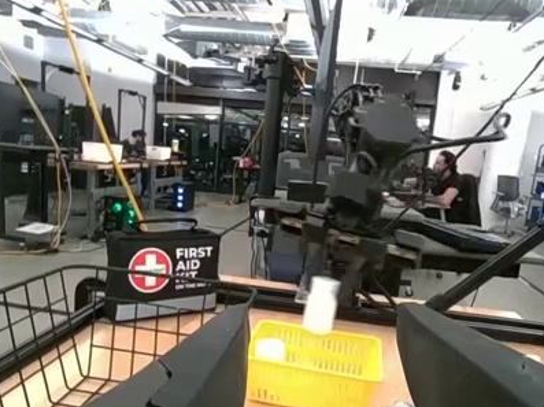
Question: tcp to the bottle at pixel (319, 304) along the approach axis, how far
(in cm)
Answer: Approx. 33.9 cm.

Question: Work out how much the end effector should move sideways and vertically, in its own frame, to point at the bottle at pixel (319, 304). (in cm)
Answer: Right 2.9 cm; down 17.8 cm.

